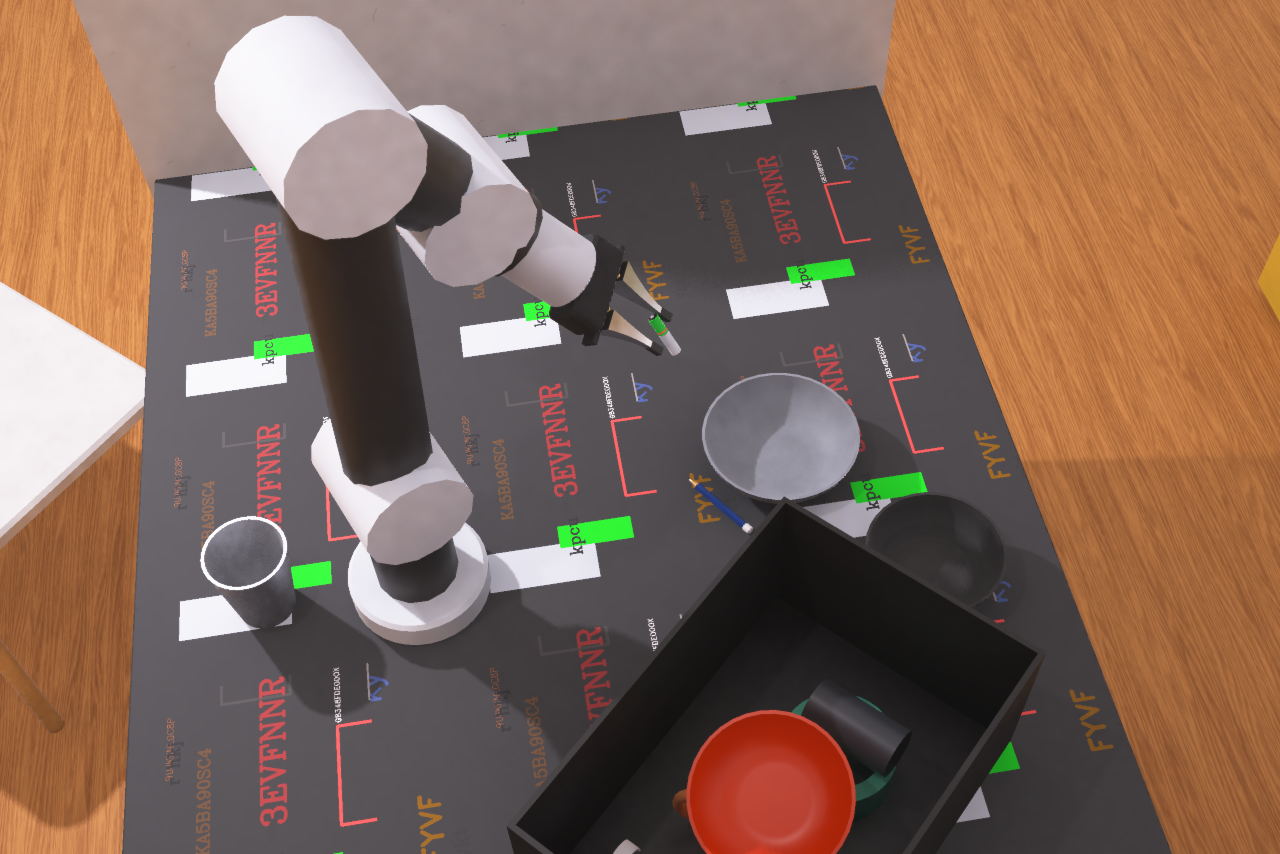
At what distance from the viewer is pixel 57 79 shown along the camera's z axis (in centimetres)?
328.7

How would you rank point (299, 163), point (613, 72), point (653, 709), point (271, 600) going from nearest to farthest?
point (299, 163)
point (653, 709)
point (271, 600)
point (613, 72)

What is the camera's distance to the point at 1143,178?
3.008 metres

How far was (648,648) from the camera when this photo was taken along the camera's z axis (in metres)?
1.426

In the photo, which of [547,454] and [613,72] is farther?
[613,72]

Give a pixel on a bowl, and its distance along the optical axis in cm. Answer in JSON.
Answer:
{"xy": [771, 788], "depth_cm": 123.3}

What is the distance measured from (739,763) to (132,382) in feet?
4.241

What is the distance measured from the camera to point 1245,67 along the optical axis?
10.492ft

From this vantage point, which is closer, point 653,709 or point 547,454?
point 653,709

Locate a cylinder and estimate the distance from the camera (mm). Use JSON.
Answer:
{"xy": [858, 727], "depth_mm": 1268}

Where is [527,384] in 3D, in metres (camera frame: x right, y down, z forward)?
(-0.123, -0.046, 1.622)

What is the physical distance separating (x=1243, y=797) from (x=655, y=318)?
1388 mm

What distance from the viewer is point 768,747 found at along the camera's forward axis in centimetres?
124.2

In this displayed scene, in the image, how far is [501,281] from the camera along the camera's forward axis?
1.713m

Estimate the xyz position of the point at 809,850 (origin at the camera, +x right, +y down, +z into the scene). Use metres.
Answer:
(0.137, 0.342, 1.201)

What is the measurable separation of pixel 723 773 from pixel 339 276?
20.42 inches

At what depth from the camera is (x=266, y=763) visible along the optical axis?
136.7cm

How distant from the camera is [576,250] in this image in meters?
1.289

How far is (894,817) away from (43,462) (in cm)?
135.2
